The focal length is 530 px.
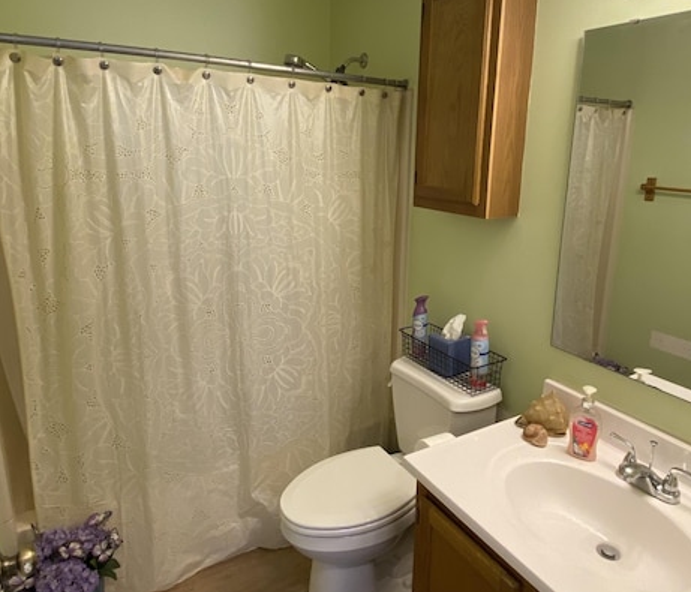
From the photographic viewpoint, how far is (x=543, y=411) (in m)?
1.48

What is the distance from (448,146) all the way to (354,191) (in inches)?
22.1

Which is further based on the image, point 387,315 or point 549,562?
point 387,315

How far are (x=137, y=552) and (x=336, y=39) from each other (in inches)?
90.3

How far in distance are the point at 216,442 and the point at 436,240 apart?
1146 millimetres

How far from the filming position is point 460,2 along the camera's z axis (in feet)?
4.93

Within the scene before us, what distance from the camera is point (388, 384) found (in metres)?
2.37

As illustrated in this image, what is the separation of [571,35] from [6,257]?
1.74m

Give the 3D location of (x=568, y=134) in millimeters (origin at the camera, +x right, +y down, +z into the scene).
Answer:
(633, -459, 1460)

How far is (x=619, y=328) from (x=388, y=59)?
1.40 meters

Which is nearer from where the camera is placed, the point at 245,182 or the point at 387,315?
the point at 245,182

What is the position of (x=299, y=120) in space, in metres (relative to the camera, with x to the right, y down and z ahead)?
(-0.17, -0.64, 1.93)

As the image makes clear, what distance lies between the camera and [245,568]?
212 cm

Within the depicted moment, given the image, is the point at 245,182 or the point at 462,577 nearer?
the point at 462,577

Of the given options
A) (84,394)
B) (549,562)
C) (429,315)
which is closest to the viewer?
(549,562)

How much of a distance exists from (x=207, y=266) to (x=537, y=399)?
119 cm

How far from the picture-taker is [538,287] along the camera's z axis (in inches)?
63.7

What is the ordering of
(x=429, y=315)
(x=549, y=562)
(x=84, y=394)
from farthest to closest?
(x=429, y=315), (x=84, y=394), (x=549, y=562)

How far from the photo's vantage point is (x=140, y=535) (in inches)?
77.3

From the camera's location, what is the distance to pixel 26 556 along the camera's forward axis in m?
0.85

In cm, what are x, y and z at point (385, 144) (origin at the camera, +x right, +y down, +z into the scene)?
(17, -62, 213)

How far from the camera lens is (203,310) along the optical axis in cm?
191

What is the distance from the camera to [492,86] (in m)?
1.47
